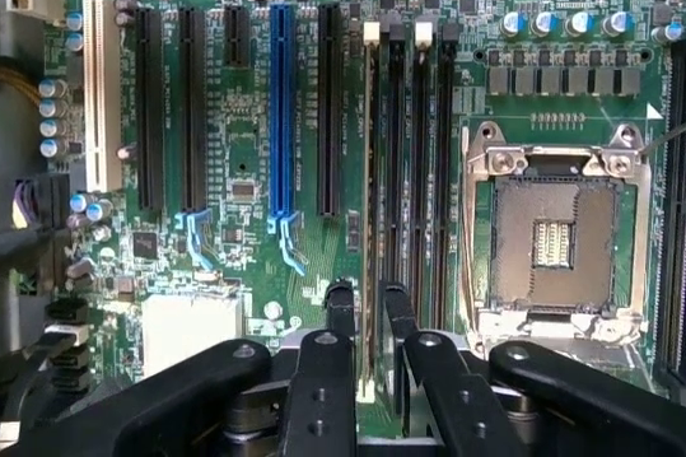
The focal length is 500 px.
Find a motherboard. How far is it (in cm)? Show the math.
Pixel: (385, 88)
Endpoints: (42, 148), (671, 153)
Apparent size = √((671 - 42)² + (153 - 148)²) = 629 px
True size ≈ 27.2 cm
Distance from the camera = focal length × true size / apparent size = 500 × 27.2 / 629 = 21.6 cm
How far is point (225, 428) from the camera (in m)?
0.094
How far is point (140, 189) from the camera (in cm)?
22.4
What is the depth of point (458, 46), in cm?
21.1
